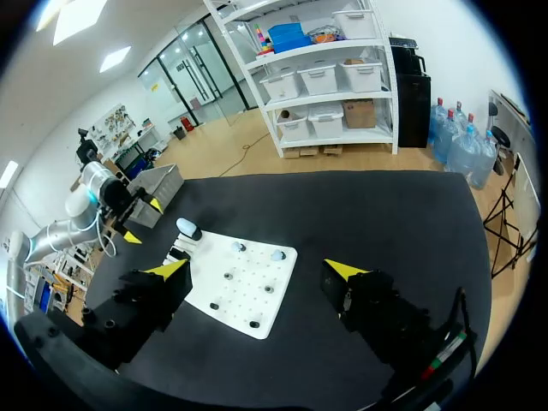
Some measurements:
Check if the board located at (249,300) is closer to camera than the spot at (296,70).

yes

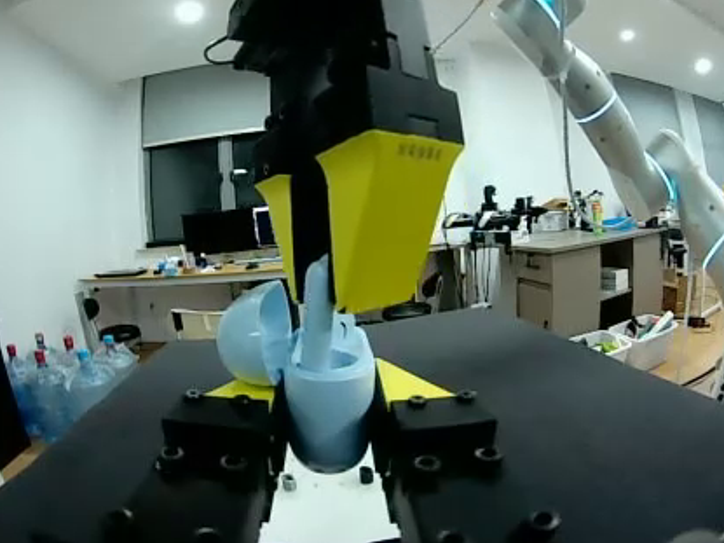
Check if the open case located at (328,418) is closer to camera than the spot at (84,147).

yes

